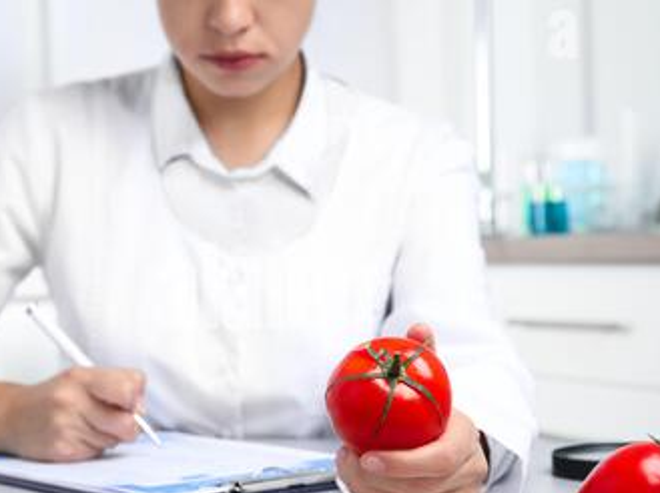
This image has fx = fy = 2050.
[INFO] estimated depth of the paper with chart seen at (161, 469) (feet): 4.3
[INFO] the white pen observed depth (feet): 4.7
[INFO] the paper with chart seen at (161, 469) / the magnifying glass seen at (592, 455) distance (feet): 0.9
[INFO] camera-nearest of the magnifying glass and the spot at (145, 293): magnifying glass
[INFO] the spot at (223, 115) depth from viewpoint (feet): 5.6
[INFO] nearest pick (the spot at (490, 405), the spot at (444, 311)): spot at (490, 405)
